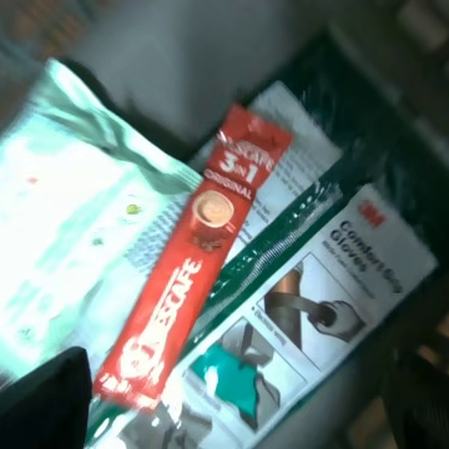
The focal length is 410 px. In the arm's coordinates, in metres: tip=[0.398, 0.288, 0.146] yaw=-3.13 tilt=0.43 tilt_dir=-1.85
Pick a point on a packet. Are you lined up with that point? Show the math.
Packet: at (253, 142)
Spot straight below the gripper: (205, 285)
Offset right in the image ≈ 0.024 m
Offset up in the image ≈ 0.070 m
Image right, in the arm's axes = (cos(yaw), sin(yaw)) = (cos(-3.13), sin(-3.13)) = (-1.000, -0.012)
Image up, in the arm's axes = (-sin(yaw), cos(yaw)) = (0.012, -1.000)
Move = offset right * image right + offset up * image up = 0.024 * (-1.000, -0.012) + 0.070 * (0.012, -1.000) = (-0.023, -0.070) m
Target = tip + move = (0.398, 0.288) + (-0.023, -0.070) = (0.375, 0.218) m
Length of the move = sqrt((-0.023)^2 + (-0.070)^2) = 0.074 m
Lined up (within 0.02 m)? 0.074 >= 0.02, so no
